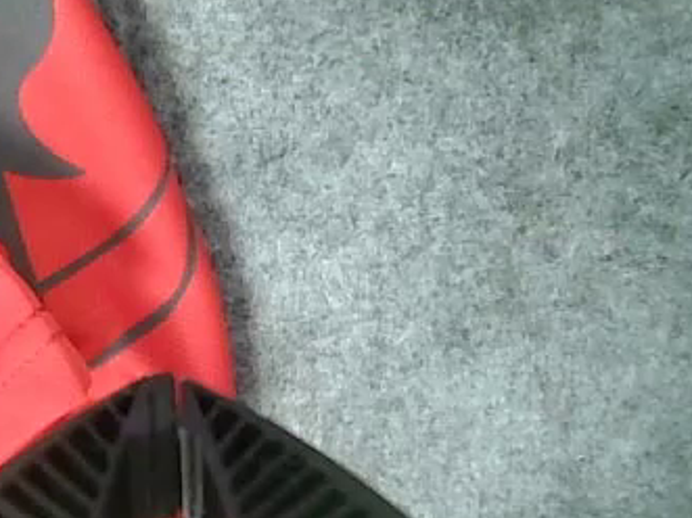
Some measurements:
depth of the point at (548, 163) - 23 centimetres
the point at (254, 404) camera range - 24 centimetres
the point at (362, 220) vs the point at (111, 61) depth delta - 4 centimetres
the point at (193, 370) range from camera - 21 centimetres
